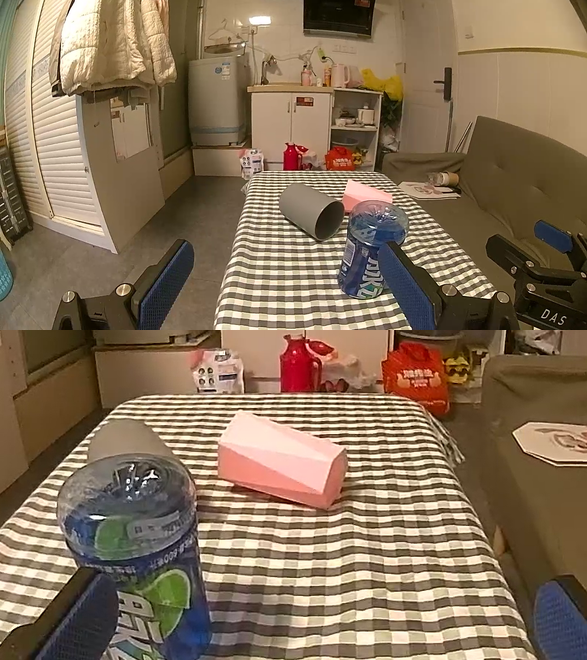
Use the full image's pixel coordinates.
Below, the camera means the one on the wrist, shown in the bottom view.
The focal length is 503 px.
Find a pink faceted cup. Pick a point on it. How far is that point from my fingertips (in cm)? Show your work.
Where the fingertips would meet: at (333, 566), depth ~ 12.9 cm
Pink faceted cup: at (283, 459), depth ~ 39.6 cm
Ahead = object depth - fingertip depth = 39.6 - 12.9 = 26.7 cm
Right of the fingertips ~ -3.8 cm
Down from the fingertips ~ -1.2 cm
Distance = sqrt(ahead**2 + right**2 + down**2) = sqrt(26.7**2 + (-3.8)**2 + (-1.2)**2) = 27.0 cm
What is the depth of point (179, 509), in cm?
22.9
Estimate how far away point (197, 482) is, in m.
0.447
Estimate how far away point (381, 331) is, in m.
1.982
